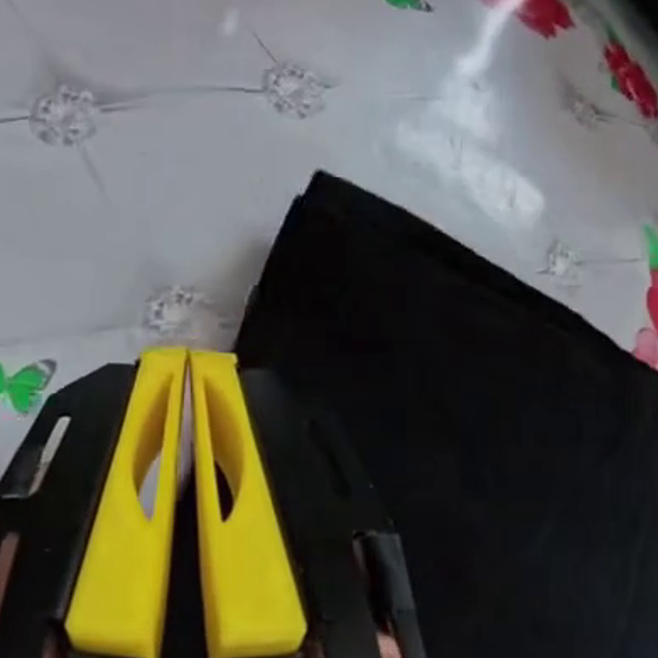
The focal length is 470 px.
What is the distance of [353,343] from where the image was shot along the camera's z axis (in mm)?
221

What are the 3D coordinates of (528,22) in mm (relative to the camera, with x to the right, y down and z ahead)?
(172, -236, 326)

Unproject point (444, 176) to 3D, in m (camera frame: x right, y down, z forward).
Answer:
(0.068, -0.085, 0.264)

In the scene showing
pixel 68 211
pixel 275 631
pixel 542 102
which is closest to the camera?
pixel 275 631

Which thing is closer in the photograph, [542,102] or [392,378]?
[392,378]

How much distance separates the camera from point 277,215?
220 millimetres

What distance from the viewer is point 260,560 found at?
0.07 metres

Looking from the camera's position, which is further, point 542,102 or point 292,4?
point 542,102

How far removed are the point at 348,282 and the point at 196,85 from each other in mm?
122

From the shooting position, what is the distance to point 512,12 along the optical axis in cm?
32.0

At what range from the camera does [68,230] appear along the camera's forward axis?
0.594ft

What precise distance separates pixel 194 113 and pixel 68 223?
0.08 meters

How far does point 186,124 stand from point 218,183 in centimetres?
3.4

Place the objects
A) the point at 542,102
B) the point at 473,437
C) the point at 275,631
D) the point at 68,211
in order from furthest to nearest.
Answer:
the point at 542,102
the point at 473,437
the point at 68,211
the point at 275,631

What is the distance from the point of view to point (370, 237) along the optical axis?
231 mm

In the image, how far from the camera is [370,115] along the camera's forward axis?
0.25m

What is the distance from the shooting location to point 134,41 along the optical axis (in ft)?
0.67

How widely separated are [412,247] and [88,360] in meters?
0.16

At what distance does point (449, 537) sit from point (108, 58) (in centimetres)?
29.5

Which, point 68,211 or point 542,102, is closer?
point 68,211

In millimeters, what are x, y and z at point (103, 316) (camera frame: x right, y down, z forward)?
(-93, -6, 183)

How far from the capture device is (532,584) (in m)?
0.25

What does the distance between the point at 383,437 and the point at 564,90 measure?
0.30m
